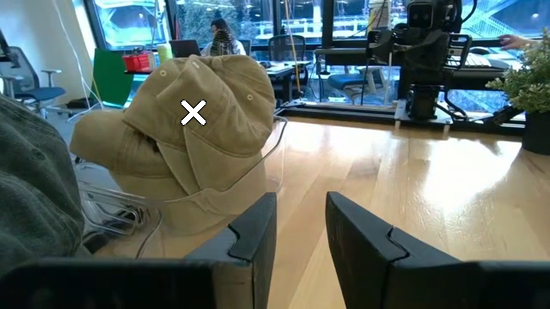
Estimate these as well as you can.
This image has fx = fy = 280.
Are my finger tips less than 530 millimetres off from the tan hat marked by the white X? Yes.
